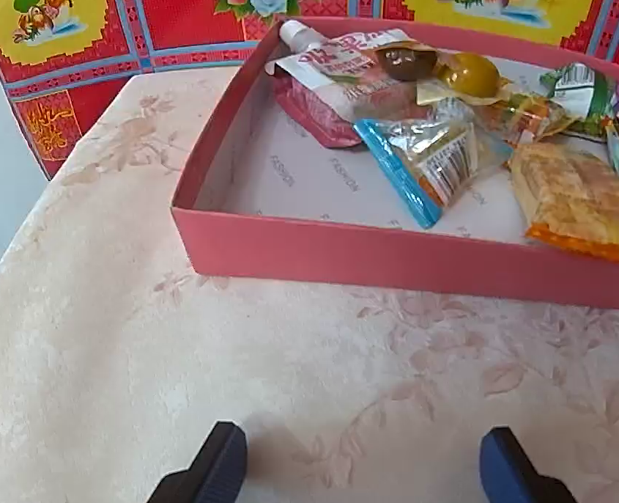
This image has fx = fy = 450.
Can you tell how far the spot at pixel 472,248 is from the camera?
127 millimetres
Which lies at a shorter distance from the camera: the spot at pixel 270,341 or the spot at pixel 290,432?
The spot at pixel 290,432
Depth of the spot at pixel 196,206 from the viewer?
158 millimetres
what depth is the spot at pixel 453,467 at
112 millimetres
What's the depth to the spot at pixel 188,213?
137 millimetres
how far is the spot at pixel 453,467 from the spot at pixel 270,341 in real life
69 millimetres
Tell me the distance from the viewpoint to the spot at pixel 68,115.
314 millimetres
